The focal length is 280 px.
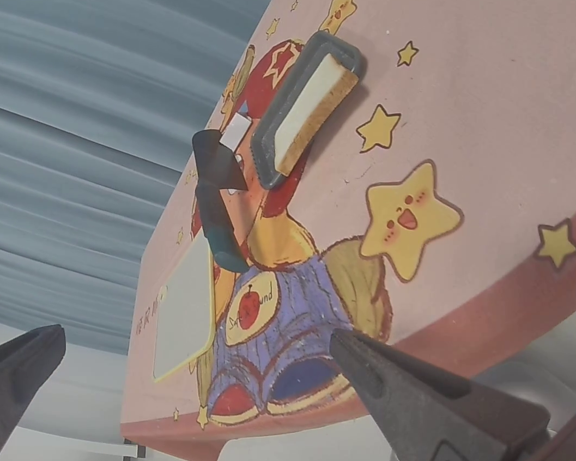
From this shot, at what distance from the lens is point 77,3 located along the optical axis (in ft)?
1.918

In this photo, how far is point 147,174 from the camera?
1.181 m

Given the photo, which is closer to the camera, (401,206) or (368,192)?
(401,206)

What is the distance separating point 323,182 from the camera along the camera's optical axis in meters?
0.229

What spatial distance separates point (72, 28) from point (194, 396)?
1.147 m

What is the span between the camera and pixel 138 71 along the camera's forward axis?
33.64 inches

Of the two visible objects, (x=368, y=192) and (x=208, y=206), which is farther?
(x=208, y=206)

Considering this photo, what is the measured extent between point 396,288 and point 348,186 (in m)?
0.081

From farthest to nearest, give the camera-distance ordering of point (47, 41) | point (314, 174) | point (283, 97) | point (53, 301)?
point (53, 301) → point (47, 41) → point (283, 97) → point (314, 174)

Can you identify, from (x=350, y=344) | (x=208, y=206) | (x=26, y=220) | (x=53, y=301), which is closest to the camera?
(x=350, y=344)

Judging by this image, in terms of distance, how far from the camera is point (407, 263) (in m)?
0.156

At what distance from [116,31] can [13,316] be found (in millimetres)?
3152

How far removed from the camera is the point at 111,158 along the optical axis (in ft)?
3.488

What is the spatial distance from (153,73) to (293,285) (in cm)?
102.9

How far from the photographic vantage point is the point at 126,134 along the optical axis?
1.010 m

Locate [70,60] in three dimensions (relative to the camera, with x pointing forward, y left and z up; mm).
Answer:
(738, 795, 653)

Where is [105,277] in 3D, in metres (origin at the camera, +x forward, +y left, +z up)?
(1.770, 1.293, -0.383)

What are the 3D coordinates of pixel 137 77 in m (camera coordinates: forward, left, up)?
(0.887, 0.560, 0.600)

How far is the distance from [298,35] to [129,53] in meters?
0.826

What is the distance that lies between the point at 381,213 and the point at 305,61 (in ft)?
0.647

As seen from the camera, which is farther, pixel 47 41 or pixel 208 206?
pixel 47 41

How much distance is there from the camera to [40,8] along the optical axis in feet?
1.757

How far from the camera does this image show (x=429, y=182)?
154 mm
